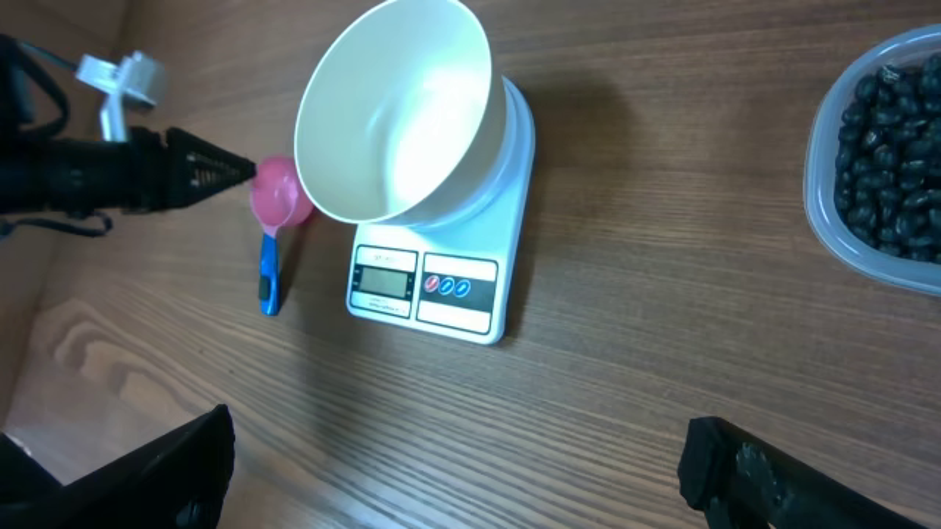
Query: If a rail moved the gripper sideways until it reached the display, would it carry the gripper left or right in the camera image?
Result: left
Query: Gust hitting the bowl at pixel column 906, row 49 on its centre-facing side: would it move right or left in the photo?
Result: right
